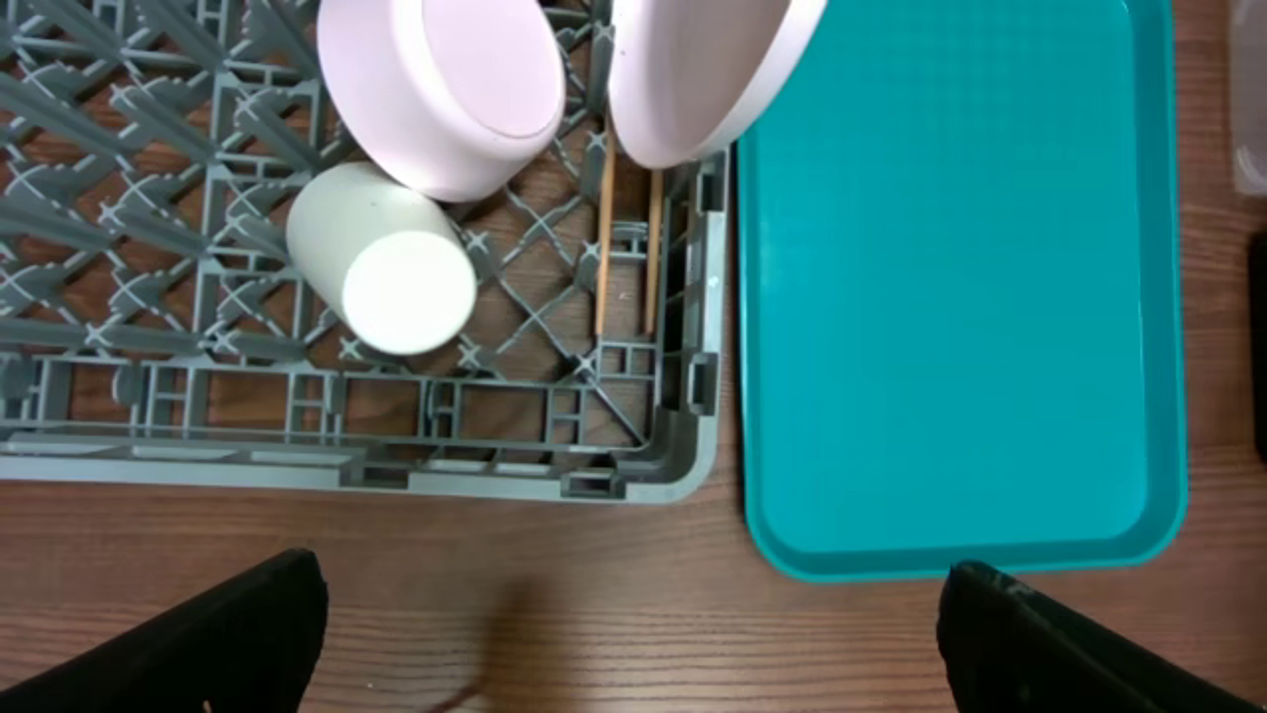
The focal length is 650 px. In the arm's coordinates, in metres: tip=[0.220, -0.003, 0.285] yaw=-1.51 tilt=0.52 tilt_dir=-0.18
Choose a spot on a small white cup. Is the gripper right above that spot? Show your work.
Small white cup: at (387, 258)
Where the gripper would land: (565, 439)
Offset right in the image ≈ -0.076 m
Offset up in the image ≈ 0.081 m
Image right, in the arm's axes = (cos(yaw), sin(yaw)) = (cos(-1.51), sin(-1.51)) = (0.061, -0.998)
Image up, in the arm's axes = (-sin(yaw), cos(yaw)) = (0.998, 0.061)
Move = offset right × image right + offset up × image up = -0.076 × (0.061, -0.998) + 0.081 × (0.998, 0.061) = (0.076, 0.081) m
New position = tip + move = (0.220, -0.003) + (0.076, 0.081) = (0.296, 0.078) m
Length of the move = √(0.076² + 0.081²) = 0.111 m
Lined up (within 0.02 m)? 0.111 ≥ 0.02, so no
